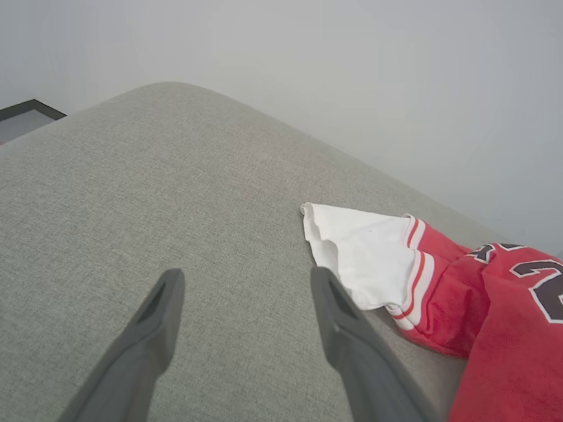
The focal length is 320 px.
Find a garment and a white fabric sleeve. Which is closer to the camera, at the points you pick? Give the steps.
Garment: at (562, 402), depth ≈ 16.4 cm
White fabric sleeve: at (355, 238), depth ≈ 28.2 cm
Compare the depths: 16.4 < 28.2
Answer: garment
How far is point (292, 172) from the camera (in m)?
0.36
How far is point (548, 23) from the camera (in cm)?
48.2
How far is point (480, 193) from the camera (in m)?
0.68
